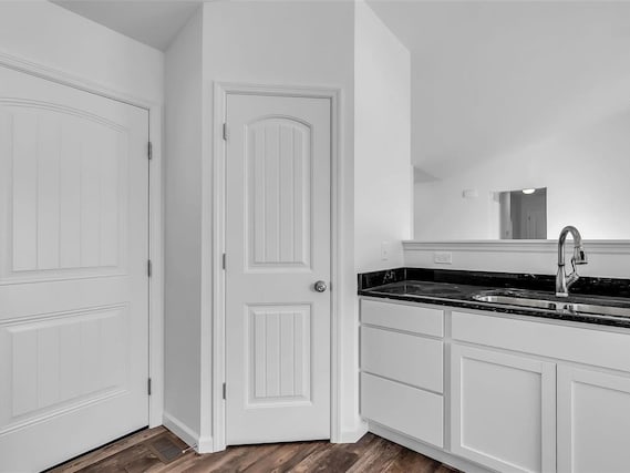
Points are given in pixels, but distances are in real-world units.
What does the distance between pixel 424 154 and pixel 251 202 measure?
3311 millimetres

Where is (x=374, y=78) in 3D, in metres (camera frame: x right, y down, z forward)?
(0.37, -0.97, 2.14)

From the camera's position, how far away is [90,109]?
198 centimetres

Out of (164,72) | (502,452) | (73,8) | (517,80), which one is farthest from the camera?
(517,80)

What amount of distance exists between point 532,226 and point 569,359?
4515mm

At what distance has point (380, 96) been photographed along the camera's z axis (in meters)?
2.19

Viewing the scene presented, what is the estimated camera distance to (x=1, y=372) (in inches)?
66.7

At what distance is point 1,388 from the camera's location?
5.55ft

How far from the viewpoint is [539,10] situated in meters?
2.06

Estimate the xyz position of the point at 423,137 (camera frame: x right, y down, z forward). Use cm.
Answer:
(129, -116, 411)

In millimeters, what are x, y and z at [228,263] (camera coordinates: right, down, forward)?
(-464, 144, 1923)

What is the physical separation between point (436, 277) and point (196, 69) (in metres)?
1.93

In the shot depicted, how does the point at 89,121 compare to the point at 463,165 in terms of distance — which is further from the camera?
the point at 463,165

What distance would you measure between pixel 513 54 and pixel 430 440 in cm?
267

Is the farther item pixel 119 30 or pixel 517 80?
pixel 517 80

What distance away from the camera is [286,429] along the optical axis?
194cm

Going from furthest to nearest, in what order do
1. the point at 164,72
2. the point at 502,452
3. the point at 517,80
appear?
the point at 517,80, the point at 164,72, the point at 502,452

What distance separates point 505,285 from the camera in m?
2.04

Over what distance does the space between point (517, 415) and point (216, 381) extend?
145cm

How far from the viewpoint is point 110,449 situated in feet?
6.50

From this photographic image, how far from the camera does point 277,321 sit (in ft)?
6.36

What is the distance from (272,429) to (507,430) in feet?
3.84

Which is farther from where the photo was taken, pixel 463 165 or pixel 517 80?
pixel 463 165
